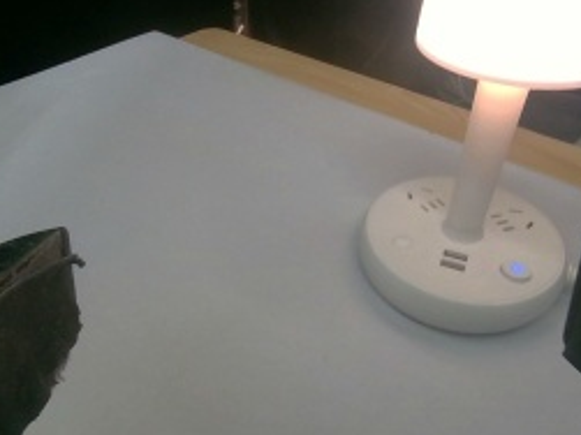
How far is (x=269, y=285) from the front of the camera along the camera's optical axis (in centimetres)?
31.2

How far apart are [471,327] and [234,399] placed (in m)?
0.131

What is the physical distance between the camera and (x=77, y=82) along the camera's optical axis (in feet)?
1.728

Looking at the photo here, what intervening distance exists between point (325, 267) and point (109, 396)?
14.8cm

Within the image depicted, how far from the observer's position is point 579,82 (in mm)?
212

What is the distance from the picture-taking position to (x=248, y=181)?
0.395 m

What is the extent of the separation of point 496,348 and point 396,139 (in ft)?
0.711

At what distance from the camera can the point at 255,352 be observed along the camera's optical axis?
27.4cm

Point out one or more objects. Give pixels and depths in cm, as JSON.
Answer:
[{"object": "lit blue button", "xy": [517, 274], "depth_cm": 27.7}]

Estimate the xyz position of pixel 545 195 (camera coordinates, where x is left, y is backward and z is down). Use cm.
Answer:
(-19.0, -38.4, -1.6)

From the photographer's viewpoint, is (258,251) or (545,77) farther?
(258,251)

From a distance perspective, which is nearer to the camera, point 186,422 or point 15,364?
point 15,364

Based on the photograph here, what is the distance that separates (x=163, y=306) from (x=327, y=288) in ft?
0.328

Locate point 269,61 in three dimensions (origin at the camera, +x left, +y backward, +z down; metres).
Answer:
(0.025, -0.604, -0.188)

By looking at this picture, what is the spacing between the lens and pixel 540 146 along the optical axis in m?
0.473

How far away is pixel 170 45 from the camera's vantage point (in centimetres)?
60.5

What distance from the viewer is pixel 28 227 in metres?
0.349

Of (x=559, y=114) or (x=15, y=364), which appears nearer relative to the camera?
(x=15, y=364)
